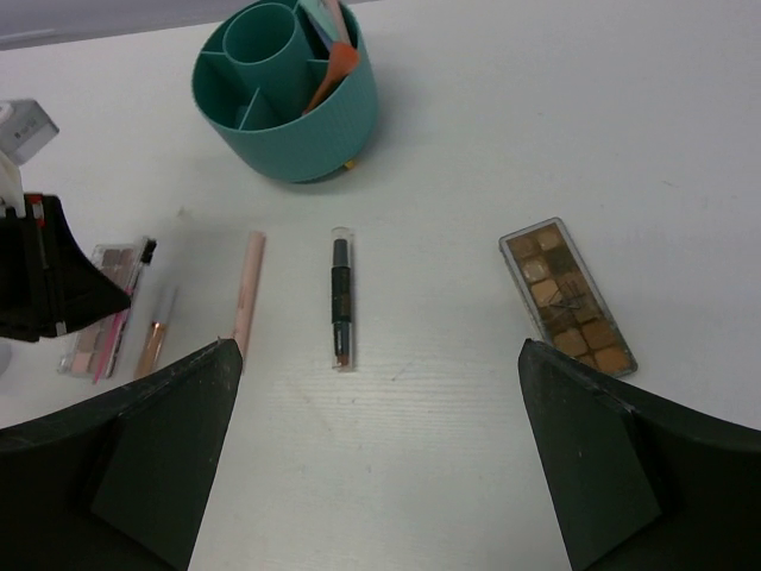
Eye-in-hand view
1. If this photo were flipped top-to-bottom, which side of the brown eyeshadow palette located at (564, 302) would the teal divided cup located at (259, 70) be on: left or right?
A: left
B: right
A
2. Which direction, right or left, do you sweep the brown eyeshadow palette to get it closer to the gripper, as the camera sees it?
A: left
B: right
A
